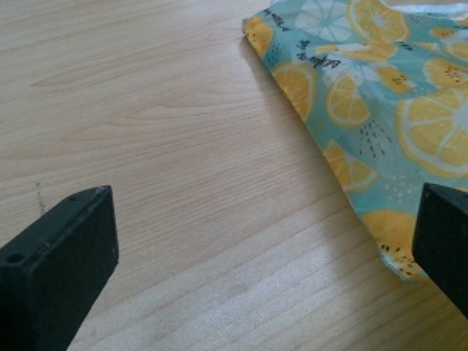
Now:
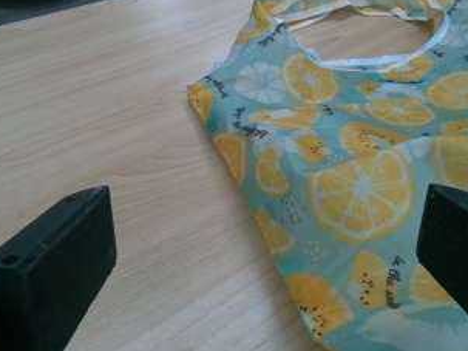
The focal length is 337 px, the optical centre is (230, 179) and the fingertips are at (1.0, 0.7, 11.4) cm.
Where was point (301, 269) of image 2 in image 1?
[383, 206]
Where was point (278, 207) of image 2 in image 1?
[356, 139]
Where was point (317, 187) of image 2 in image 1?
[407, 116]
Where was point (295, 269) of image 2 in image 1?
[375, 206]
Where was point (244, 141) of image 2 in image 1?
[311, 73]
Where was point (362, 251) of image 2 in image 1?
[459, 187]
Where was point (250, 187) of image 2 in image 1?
[319, 121]
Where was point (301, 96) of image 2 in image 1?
[369, 36]
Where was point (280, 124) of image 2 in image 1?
[354, 55]
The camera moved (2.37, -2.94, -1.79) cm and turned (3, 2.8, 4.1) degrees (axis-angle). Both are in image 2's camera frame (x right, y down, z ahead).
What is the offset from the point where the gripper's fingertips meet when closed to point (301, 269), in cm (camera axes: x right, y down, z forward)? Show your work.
Match in image 1: (383, 206)
Lens distortion: small
Without the rotation = (383, 206) rotated by (-3, -2.8, -4.1) degrees = (366, 213)
Parallax in x = 366 - 301 = 65 px
Pixels from centre = 366 - 230 = 136 px
Depth = (focal length · move right - pixels from centre · move ahead) / parallax = (337 · 2.37 - 136 · (-1.79)) / 65 = (798.69 - (-243.44)) / 65 = 1042.13 / 65 = 16.0 cm
Right of the camera = (x - centre x) · depth / focal length = (301 - 230) · 16.0 / 337 = 3.4 cm
Down from the camera = (y - centre y) · depth / focal length = (269 - 179) · 16.0 / 337 = 4.3 cm
From the fingertips = (right, down, depth) - fingertips = (3.4, 4.3, 16.0) - (1.0, 0.7, 11.4) = (2.4, 3.6, 4.6) cm
Between the fingers? no
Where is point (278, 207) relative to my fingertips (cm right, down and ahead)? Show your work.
Match in image 1: (356, 139)
Lens distortion: small
Without the rotation = (356, 139) rotated by (-3, -2.8, -4.1) degrees = (334, 149)
Parallax in y = 149 - 207 = -58 px
Pixels from centre = 149 - 179 = -30 px
Depth = (focal length · move down - pixels from centre · move ahead) / parallax = (337 · (-2.94) - (-30) · (-1.79)) / (-58) = (-990.78 - 53.7) / (-58) = -1044.48 / (-58) = 18.0 cm
Right of the camera = (x - centre x) · depth / focal length = (278 - 230) · 18.0 / 337 = 2.6 cm
Down from the camera = (y - centre y) · depth / focal length = (207 - 179) · 18.0 / 337 = 1.5 cm
From the fingertips = (right, down, depth) - fingertips = (2.6, 1.5, 18.0) - (1.0, 0.7, 11.4) = (1.6, 0.8, 6.6) cm
Between the fingers? no
